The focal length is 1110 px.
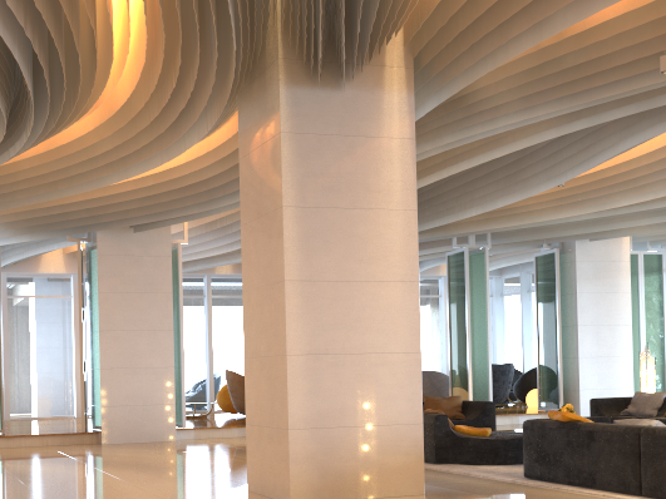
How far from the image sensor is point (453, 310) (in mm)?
21763

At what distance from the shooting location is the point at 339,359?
372 inches

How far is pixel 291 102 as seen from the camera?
956 centimetres

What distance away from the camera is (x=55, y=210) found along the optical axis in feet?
58.7

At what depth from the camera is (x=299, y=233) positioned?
31.0 feet

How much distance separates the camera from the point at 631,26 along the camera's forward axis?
9328mm

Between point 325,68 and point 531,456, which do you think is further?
point 531,456

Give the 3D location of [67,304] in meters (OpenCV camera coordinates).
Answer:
(-6.15, 1.26, 25.65)

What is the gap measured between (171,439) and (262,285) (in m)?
9.25

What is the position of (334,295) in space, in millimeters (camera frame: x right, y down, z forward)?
(10, 392, 9492)

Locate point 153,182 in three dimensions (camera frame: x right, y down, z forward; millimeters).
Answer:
(-2548, -943, 15926)

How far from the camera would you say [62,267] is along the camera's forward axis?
2518 cm

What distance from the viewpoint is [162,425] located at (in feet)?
60.4

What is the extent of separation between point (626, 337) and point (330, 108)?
13861mm

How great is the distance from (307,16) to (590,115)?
10.8 ft

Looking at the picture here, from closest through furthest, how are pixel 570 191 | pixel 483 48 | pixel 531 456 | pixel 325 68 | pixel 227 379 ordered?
pixel 483 48 → pixel 325 68 → pixel 531 456 → pixel 570 191 → pixel 227 379

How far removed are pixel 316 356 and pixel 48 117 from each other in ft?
14.1

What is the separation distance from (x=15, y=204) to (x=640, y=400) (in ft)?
31.4

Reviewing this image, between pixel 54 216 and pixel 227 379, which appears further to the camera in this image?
pixel 227 379

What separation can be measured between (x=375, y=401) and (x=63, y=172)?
21.5 feet

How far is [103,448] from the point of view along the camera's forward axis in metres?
17.1

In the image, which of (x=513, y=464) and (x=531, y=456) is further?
(x=513, y=464)

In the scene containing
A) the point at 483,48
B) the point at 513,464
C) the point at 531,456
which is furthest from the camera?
the point at 513,464
